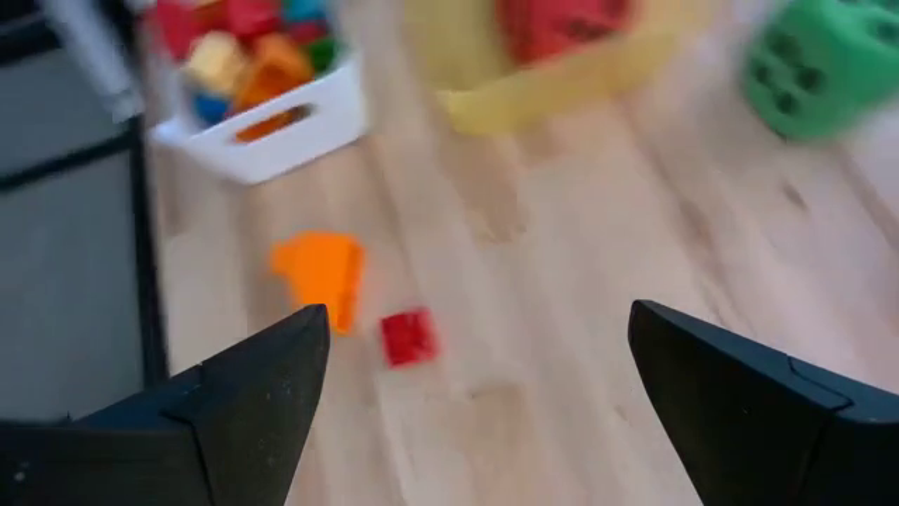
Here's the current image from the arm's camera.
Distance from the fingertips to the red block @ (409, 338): 188 mm.
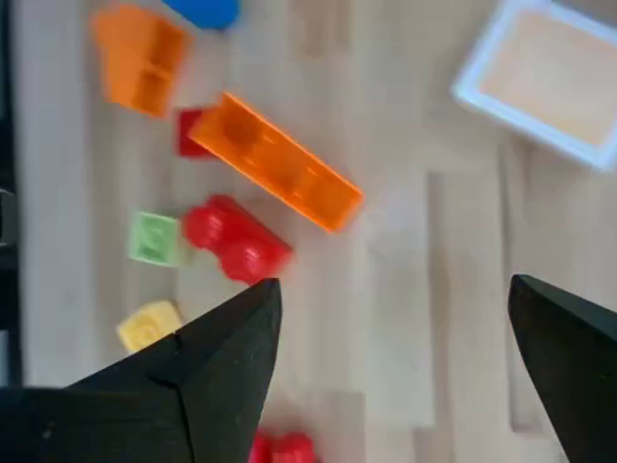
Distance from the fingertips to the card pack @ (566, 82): 174 mm.
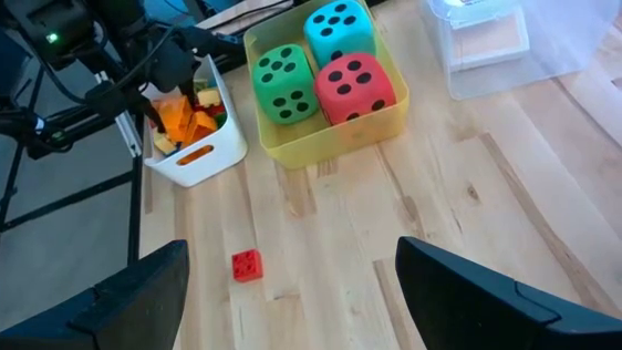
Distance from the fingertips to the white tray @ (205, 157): 417 mm.
